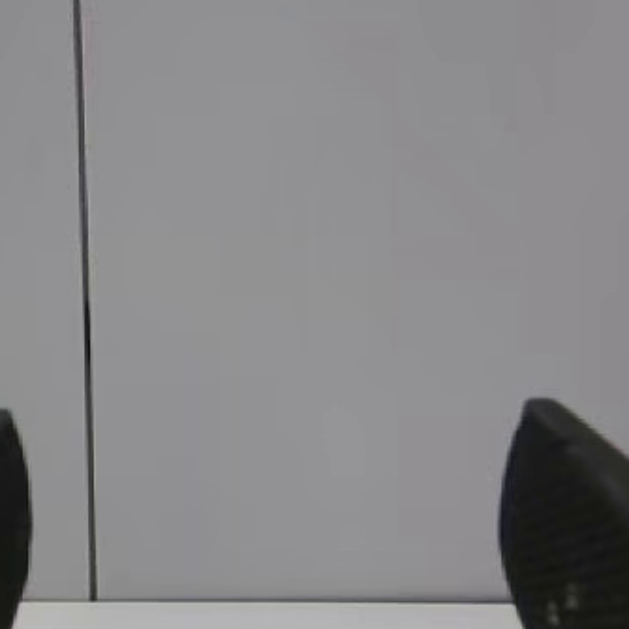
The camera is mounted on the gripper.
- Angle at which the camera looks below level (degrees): 20
